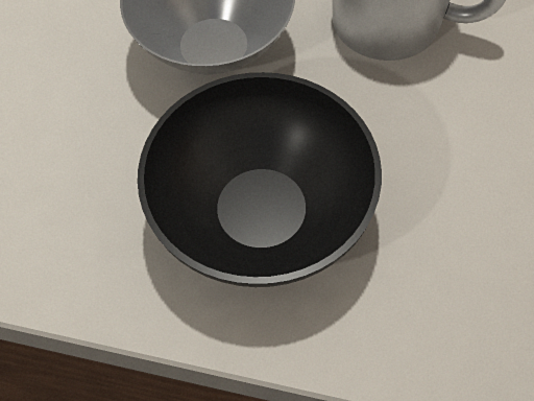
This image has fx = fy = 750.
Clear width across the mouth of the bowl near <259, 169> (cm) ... 11.1
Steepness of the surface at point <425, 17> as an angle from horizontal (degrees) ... 88
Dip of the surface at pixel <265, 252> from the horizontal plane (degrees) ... 32
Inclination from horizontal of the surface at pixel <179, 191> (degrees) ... 43
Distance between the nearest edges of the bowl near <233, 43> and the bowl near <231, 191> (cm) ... 0.7
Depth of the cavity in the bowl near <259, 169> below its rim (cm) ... 3.9
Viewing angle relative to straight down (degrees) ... 28
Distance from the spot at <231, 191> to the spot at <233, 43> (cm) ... 10.0
